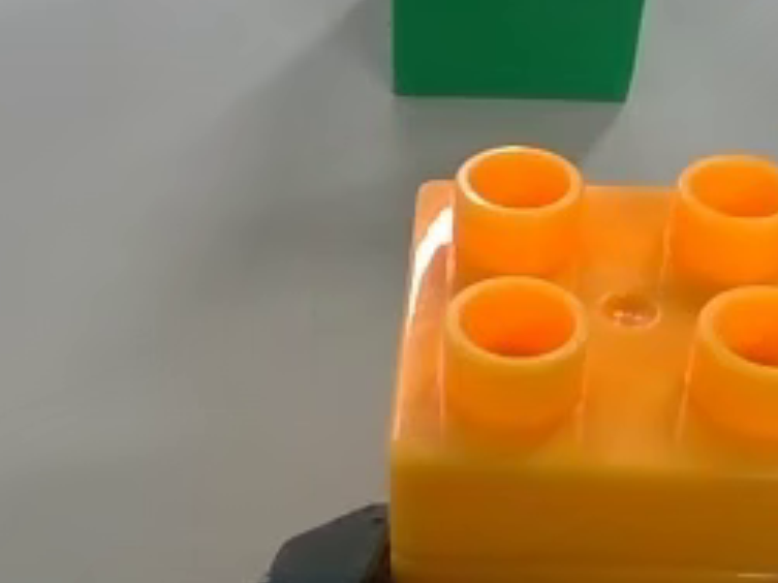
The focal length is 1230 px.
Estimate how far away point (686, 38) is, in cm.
16.5
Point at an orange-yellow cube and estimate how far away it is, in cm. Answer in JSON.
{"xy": [643, 466], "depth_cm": 7.6}
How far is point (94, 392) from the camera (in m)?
0.124
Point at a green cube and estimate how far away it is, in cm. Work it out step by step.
Location: (475, 32)
Endpoints: (396, 29), (637, 36)
Span in the image = sqrt((637 - 396)^2 + (36 - 29)^2) = 241 px
Real span ≈ 3.1 cm
Depth = focal length * real span / span in the image = 1230 * 3.1 / 241 = 15.8 cm
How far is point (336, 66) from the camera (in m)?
0.161
